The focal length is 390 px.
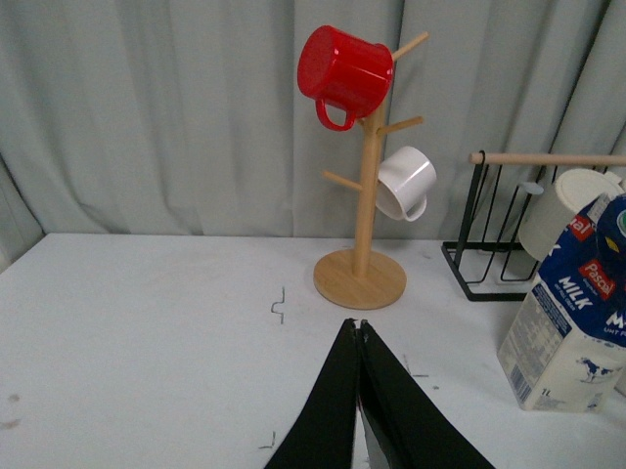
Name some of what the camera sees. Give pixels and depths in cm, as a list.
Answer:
- milk [572,313]: 32.2 cm

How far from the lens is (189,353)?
0.427 m

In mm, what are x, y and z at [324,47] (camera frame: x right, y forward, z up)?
(10, 352, 175)

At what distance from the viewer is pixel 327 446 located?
0.061 meters

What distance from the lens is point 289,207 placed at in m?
0.593

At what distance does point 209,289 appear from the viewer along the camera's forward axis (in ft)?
1.716

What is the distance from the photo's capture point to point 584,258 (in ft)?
1.111

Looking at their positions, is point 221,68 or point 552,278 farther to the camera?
point 221,68

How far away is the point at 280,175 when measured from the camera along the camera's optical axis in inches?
21.94

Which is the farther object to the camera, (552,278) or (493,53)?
(493,53)

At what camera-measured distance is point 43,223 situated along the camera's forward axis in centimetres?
62.7

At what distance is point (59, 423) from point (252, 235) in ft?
1.193

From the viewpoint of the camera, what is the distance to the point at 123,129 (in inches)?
20.12

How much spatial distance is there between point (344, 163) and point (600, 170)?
33.2 centimetres

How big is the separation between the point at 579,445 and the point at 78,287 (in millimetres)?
590

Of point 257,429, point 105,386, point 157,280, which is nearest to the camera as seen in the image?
point 257,429

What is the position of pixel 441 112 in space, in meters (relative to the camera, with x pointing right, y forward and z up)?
(0.164, 0.495, 0.163)

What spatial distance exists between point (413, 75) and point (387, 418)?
473 mm
